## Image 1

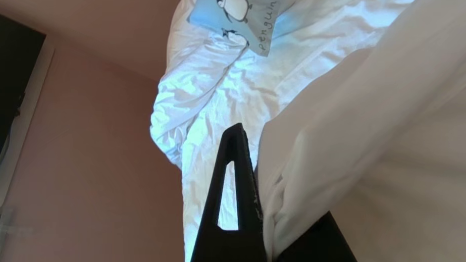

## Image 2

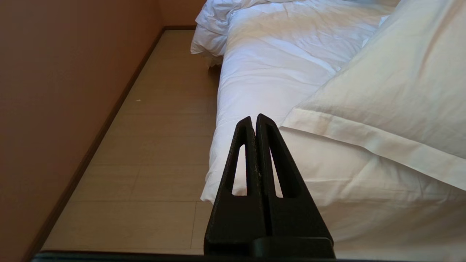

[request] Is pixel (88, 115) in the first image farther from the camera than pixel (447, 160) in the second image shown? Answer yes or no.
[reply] Yes.
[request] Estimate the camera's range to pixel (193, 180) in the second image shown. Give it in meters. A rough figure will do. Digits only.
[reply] 1.1
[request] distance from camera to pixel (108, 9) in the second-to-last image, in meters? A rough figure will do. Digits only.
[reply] 2.3
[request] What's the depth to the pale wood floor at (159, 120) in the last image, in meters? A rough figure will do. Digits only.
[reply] 1.5
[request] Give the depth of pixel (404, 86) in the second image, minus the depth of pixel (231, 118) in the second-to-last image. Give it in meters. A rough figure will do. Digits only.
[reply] -0.7
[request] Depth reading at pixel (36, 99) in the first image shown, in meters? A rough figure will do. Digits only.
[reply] 2.0
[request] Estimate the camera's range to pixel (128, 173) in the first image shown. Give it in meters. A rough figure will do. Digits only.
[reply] 2.1
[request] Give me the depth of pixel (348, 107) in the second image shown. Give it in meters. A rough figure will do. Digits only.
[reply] 0.4
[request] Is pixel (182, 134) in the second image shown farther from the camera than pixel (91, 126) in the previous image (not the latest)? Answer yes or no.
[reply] No.
